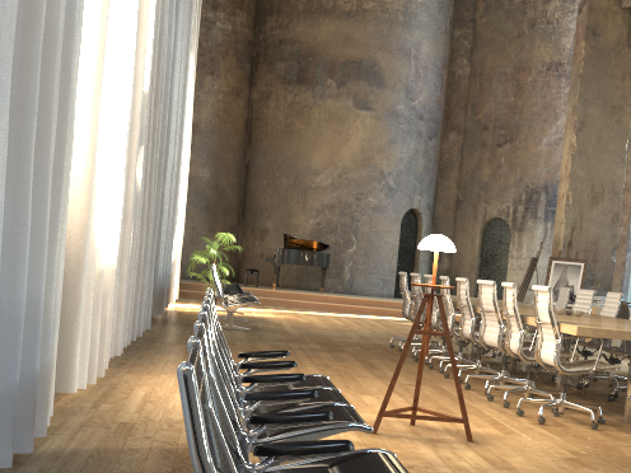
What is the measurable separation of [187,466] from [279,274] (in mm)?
21289

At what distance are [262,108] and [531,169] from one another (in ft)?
22.5

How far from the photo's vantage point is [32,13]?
14.9ft

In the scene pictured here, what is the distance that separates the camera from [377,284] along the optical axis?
27.6 meters

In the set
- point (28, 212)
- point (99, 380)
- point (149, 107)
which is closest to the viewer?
point (28, 212)

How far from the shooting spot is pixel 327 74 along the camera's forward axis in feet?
90.2

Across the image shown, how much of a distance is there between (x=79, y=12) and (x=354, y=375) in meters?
5.60

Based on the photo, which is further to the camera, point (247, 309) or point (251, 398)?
point (247, 309)

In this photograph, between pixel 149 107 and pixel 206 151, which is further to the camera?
pixel 206 151

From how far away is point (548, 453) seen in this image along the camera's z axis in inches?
265

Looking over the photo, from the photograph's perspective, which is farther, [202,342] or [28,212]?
[28,212]

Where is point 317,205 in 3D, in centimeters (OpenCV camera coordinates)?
(6, -73, 2740)

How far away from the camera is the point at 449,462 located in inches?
240

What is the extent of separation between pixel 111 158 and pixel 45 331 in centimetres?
245

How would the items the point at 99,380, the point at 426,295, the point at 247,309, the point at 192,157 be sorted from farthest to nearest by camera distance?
the point at 192,157, the point at 247,309, the point at 99,380, the point at 426,295

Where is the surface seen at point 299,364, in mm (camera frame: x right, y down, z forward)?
(-160, 1290, 11214)

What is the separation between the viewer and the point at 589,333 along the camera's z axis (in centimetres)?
776

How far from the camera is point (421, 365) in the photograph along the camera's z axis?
7.30 m

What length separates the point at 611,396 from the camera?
10261 millimetres

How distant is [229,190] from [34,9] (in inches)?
935

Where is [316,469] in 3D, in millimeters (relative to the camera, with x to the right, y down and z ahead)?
(1, 752, 3556)

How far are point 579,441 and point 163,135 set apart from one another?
7.22m

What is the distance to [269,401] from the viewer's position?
430cm
